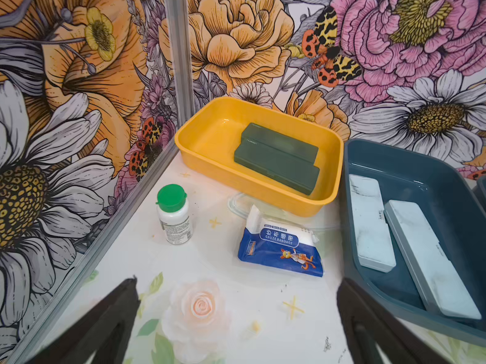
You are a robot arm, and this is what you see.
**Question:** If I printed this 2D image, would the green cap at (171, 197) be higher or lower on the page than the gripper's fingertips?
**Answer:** Higher

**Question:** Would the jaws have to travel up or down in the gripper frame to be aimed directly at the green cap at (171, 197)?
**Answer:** Down

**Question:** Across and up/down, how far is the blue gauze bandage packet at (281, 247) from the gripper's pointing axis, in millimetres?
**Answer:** Right: 70 millimeters, down: 168 millimeters

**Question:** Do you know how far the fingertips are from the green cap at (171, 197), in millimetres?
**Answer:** 222 millimeters

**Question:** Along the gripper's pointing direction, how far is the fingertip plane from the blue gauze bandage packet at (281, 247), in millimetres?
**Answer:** 192 millimeters

